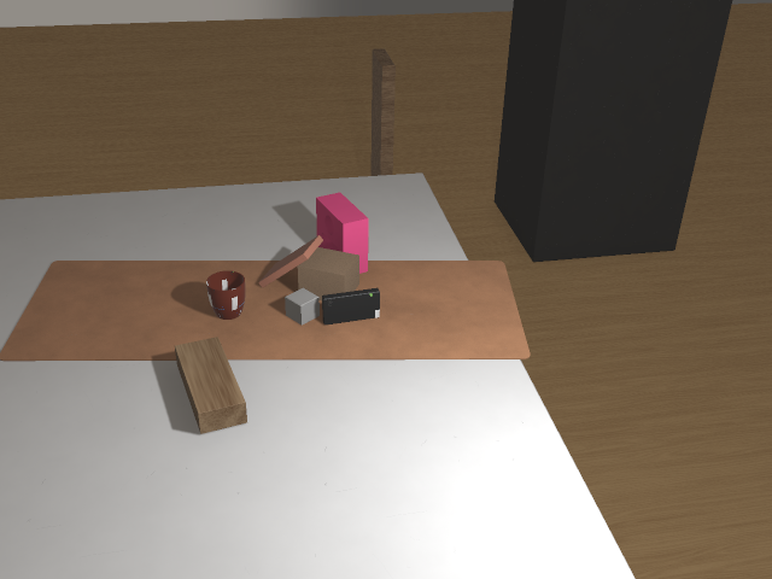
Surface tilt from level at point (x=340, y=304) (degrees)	90
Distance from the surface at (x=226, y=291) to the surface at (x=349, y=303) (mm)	151
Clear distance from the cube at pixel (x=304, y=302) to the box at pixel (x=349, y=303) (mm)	11
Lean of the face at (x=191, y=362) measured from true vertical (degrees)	90
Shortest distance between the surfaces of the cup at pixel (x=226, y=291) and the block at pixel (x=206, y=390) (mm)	68
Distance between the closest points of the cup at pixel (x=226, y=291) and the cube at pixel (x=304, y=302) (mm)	50
